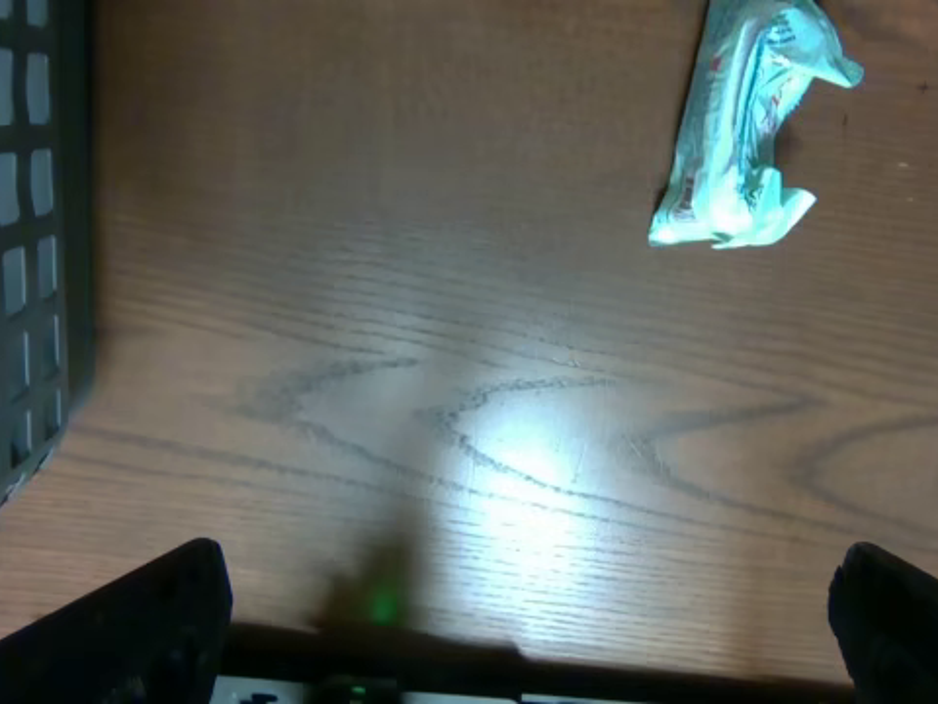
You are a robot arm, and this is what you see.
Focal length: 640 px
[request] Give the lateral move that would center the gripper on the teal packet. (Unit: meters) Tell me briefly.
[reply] 0.096 meters to the right, approximately.
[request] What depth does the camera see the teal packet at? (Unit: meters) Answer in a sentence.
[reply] Its depth is about 0.247 meters.
